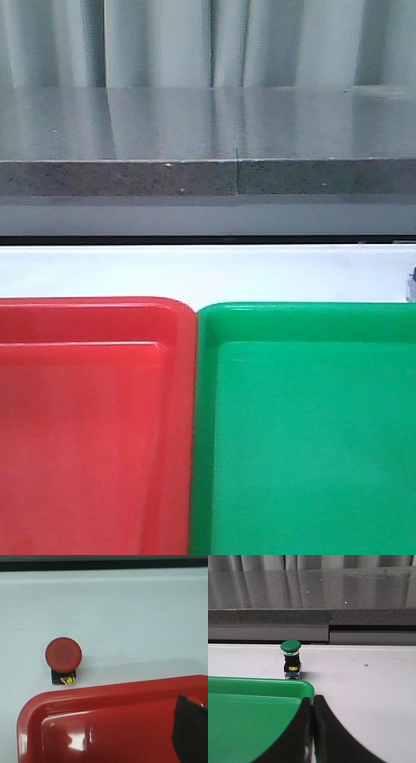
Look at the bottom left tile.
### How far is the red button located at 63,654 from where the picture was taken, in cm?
~25.3cm

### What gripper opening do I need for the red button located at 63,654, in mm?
~36mm

